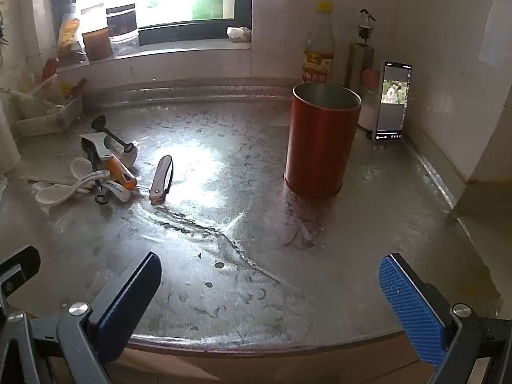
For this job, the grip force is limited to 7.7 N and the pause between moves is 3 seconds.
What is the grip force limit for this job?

The grip force is limited to 7.7 N.

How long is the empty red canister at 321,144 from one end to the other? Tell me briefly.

16.1 cm or so.

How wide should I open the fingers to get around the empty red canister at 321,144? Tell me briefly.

Roughly 8.2 cm.

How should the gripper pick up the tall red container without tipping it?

Grip both sides gently, keeping it upright.

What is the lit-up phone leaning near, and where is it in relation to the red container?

The phone stands near the wall at the back of the counter, to the right of the red container.

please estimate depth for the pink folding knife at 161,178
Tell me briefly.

Depth: 36.5 cm.

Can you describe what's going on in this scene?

Two gripper arms with blue pads reach toward a worn, shiny metal countertop. A tall red container stands on it, with a pile of white spoons and other small items to the left and a lit phone at the right. Behind them are a bottle with a yellow cap and a window with jars on its sill.

